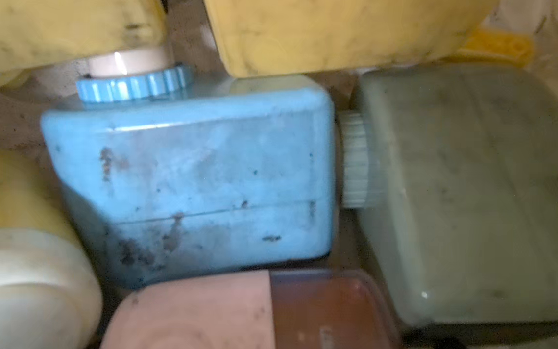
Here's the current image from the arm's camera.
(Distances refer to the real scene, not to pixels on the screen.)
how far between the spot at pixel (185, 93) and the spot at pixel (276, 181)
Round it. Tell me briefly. Just about 3 cm.
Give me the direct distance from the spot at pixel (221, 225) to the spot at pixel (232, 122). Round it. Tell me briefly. About 3 cm, straight-line.
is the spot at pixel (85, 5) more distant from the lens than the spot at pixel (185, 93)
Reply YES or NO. NO.
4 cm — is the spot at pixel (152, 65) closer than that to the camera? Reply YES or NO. NO.
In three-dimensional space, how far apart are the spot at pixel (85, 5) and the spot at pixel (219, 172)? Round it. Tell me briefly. Roughly 4 cm in a straight line.
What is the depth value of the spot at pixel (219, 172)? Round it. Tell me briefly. 9 cm, roughly.
